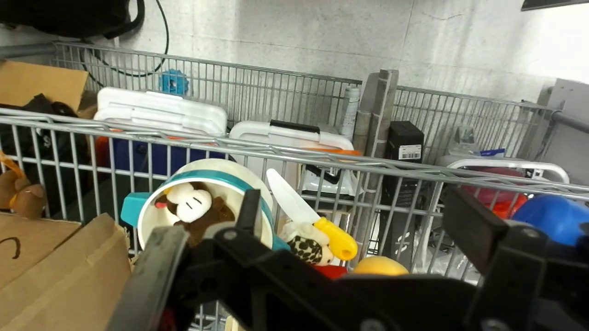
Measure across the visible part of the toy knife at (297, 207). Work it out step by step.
Real size ≈ 12.4 cm
Edges: (267, 181), (354, 256)
Size in pixels = √((354 - 267)² + (256 - 181)²) = 115 px
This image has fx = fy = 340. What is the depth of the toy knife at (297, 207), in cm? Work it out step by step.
Distance from the camera = focal length × real size / size in pixels = 340 × 12.4 / 115 = 36.7 cm
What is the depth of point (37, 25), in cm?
76.9
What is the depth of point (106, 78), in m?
1.041
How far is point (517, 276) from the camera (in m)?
0.088
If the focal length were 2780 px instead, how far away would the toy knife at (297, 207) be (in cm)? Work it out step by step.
Distance from the camera = focal length × real size / size in pixels = 2780 × 12.4 / 115 = 299.8 cm
